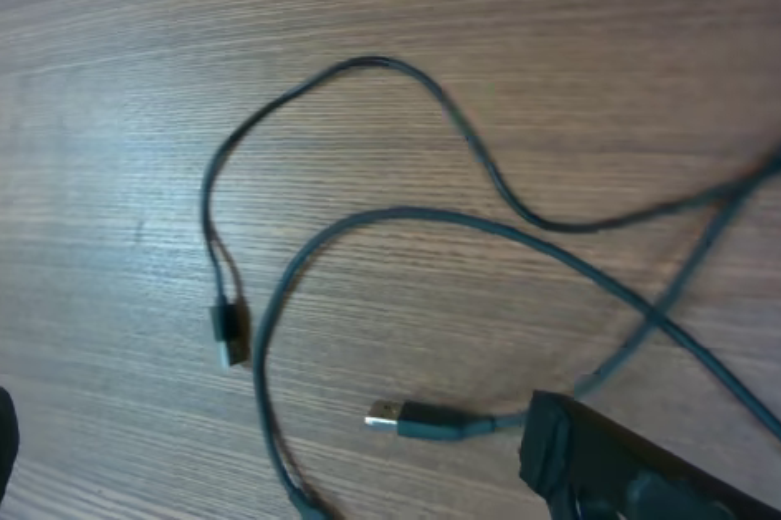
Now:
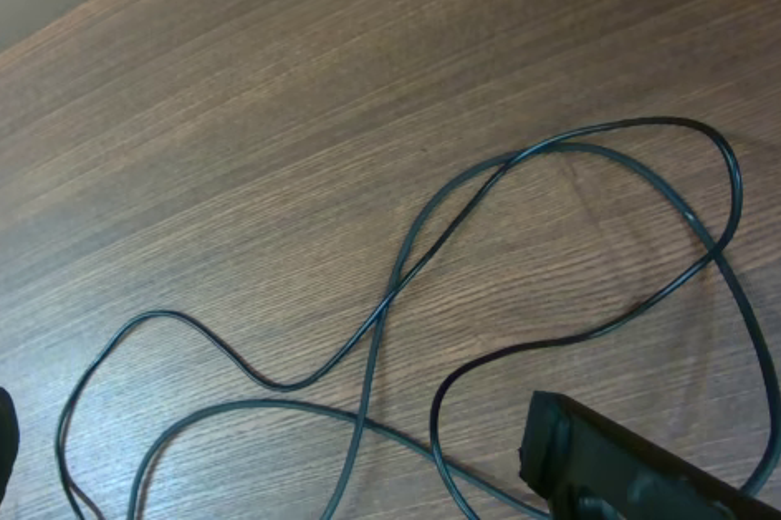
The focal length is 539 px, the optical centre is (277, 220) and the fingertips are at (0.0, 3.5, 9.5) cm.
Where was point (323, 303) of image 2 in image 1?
[651, 134]
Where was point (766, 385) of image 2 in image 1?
out of view
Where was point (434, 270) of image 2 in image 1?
out of view
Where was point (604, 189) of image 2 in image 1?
out of view
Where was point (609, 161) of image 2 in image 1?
out of view
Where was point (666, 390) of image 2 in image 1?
out of view
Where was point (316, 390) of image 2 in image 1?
[592, 243]
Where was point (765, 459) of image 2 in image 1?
out of view
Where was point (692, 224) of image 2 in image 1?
out of view
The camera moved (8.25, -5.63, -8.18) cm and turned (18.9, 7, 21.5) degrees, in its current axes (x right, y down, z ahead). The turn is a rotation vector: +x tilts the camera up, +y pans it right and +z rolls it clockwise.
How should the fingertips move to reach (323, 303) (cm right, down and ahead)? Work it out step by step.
Same point in image 1: (651, 134)
Lens distortion: small
Corrected for the turn = (651, 134) rotated by (-18.9, -7, -21.5) degrees = (532, 202)
Parallax in x = 532 − 323 = 209 px
Pixels from centre = 532 − 277 = 255 px
Depth = (focal length × move right − pixels from centre × move ahead) ÷ parallax = (539 × 8.25 − 255 × (-8.18)) ÷ 209 = (4446.75 − (-2085.9)) ÷ 209 = 6532.65 ÷ 209 = 31.3 cm
Right of the camera = (x − centre x) × depth ÷ focal length = (323 − 277) × 31.3 ÷ 539 = 2.7 cm
Down from the camera = (y − centre y) × depth ÷ focal length = (303 − 220) × 31.3 ÷ 539 = 4.8 cm
Offset = (right, down, depth) − fingertips = (2.7, 4.8, 31.3) − (0.0, 3.5, 9.5) = (2.7, 1.3, 21.8) cm
Would closing now pinch that exact spot? no
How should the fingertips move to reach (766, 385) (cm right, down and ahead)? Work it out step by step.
Same point in image 1: out of view, so can't triangulate
Depth ≈ 23.0 cm
Right of the camera ≈ 21.2 cm
Down from the camera ≈ 7.1 cm
Offset = (right, down, depth) − fingertips = (21.2, 7.1, 23.0) − (0.0, 3.5, 9.5) = (21.2, 3.6, 13.5) cm
Would closing now pinch that exact spot? no
